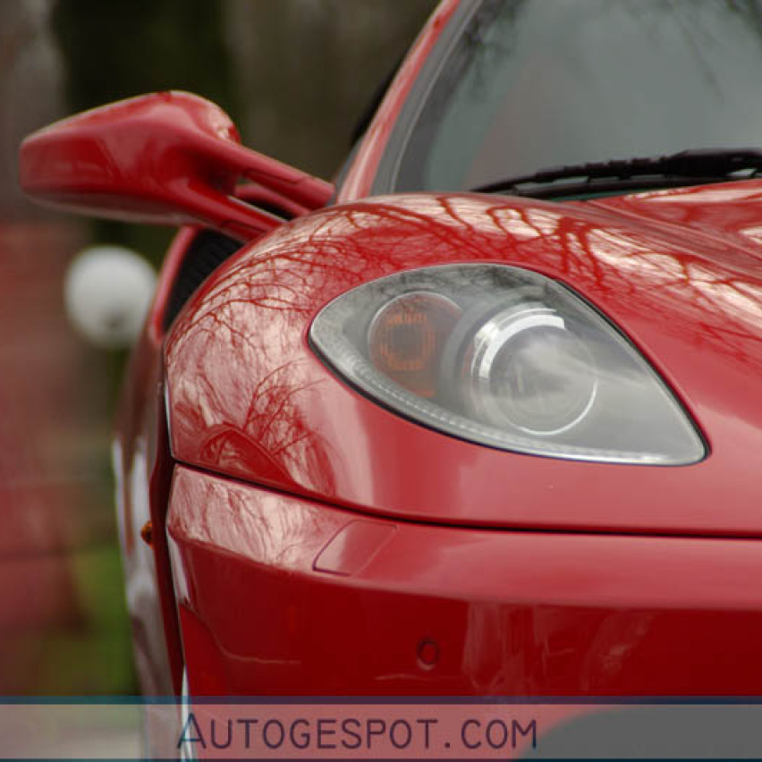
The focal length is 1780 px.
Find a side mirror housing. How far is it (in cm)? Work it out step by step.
Pixel: (162, 168)
Edges: (20, 148), (331, 191)
Span in pixels = sqrt((331 - 20)**2 + (191 - 148)**2) = 314 px
True span ~ 39.7 cm
Depth = focal length * true span / span in pixels = 1780 * 39.7 / 314 = 225.1 cm
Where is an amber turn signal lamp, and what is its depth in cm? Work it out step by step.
Pixel: (412, 339)
Edges: (400, 384), (426, 291)
Span in pixels = sqrt((426 - 400)**2 + (384 - 291)**2) = 97 px
True span ~ 8.8 cm
Depth = focal length * true span / span in pixels = 1780 * 8.8 / 97 = 161.5 cm
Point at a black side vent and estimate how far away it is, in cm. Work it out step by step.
Pixel: (197, 269)
Edges: (163, 330), (221, 233)
Span in pixels = sqrt((221 - 163)**2 + (330 - 233)**2) = 113 px
True span ~ 18.7 cm
Depth = focal length * true span / span in pixels = 1780 * 18.7 / 113 = 294.6 cm
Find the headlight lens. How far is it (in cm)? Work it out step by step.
Pixel: (506, 364)
Edges: (324, 309), (695, 429)
Span in pixels = sqrt((695 - 324)**2 + (429 - 309)**2) = 390 px
True span ~ 35.1 cm
Depth = focal length * true span / span in pixels = 1780 * 35.1 / 390 = 160.2 cm
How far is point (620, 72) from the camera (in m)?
2.20
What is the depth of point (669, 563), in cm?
147.3
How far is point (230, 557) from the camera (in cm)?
159.3
